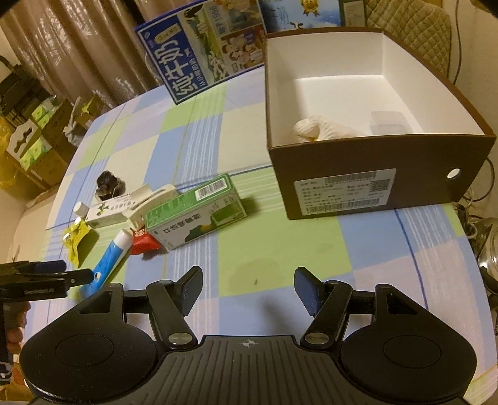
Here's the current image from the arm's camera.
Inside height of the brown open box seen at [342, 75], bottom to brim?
4.5 inches
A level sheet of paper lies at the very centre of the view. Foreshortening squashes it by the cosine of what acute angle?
37 deg
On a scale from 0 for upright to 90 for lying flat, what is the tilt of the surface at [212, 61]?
1 deg
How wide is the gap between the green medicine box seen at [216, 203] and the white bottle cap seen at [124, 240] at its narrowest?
2.4 inches
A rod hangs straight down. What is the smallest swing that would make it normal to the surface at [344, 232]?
0 deg
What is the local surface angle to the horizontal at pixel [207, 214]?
88 deg
